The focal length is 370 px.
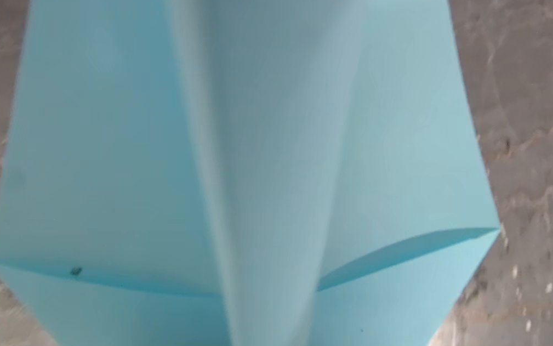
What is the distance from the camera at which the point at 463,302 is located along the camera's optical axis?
0.366 feet

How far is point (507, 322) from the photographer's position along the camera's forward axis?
11.2 cm

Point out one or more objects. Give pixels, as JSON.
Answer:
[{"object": "plane", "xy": [247, 118]}]

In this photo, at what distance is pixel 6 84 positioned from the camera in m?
0.101

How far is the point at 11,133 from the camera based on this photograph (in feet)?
0.329

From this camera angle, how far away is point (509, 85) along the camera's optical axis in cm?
9.9

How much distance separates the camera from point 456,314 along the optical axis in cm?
11.2

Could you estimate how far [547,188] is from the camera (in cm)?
10.4

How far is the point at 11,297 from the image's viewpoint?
0.114 meters

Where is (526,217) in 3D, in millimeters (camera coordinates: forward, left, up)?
(106, -72, -12)
